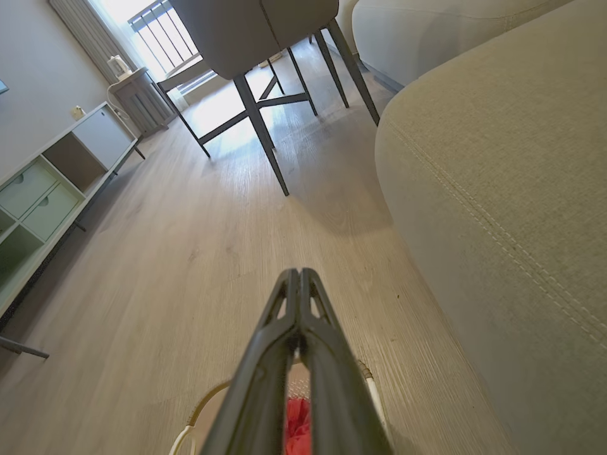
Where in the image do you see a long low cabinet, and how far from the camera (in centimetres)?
37,189, 158.7cm
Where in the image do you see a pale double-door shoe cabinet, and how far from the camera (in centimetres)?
not in view
